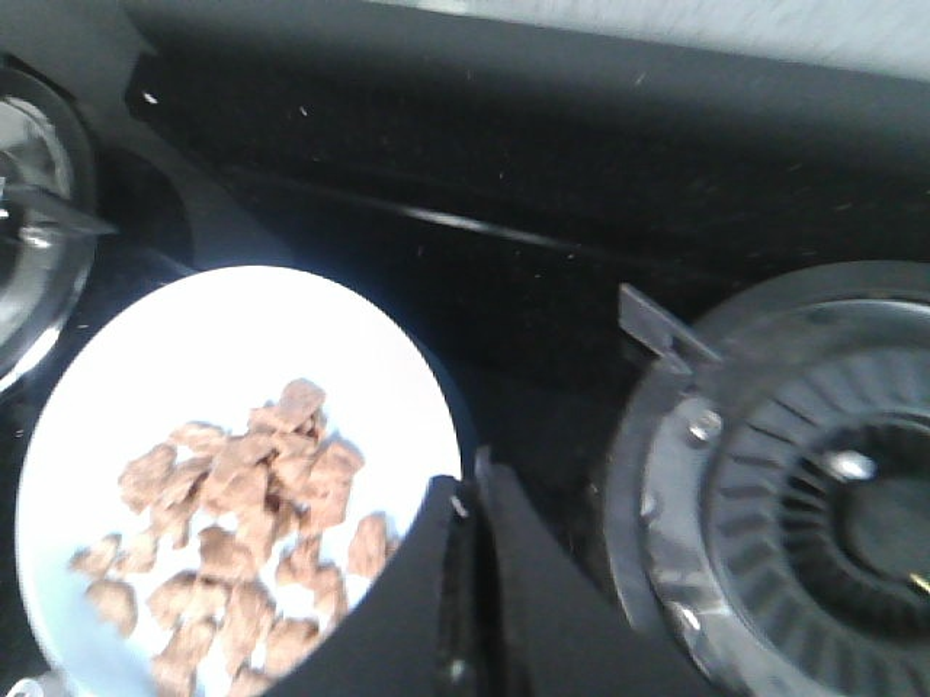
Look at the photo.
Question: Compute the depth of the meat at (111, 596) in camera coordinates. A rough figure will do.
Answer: 29 cm

